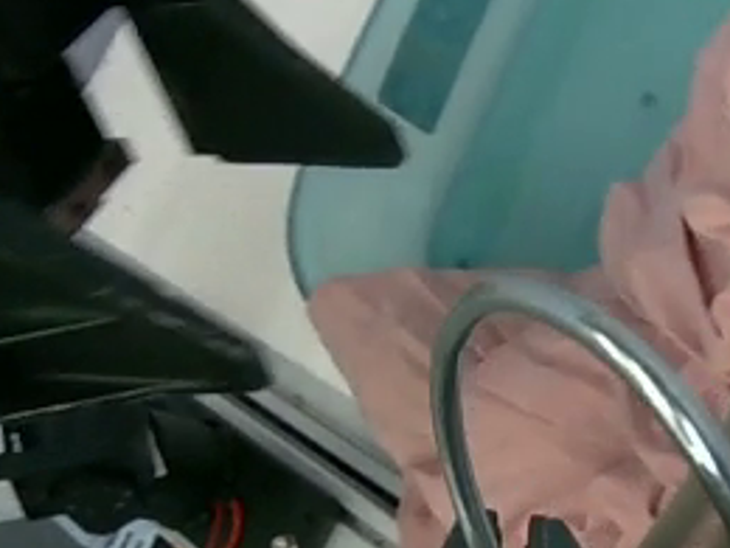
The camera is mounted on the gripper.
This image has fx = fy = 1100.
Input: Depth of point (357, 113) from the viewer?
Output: Approximately 327 mm.
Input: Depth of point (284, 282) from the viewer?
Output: Approximately 695 mm.
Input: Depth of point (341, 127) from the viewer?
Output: Approximately 333 mm.
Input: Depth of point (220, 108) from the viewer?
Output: Approximately 346 mm.
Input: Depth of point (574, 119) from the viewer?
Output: Approximately 607 mm.
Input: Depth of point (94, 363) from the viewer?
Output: Approximately 277 mm.
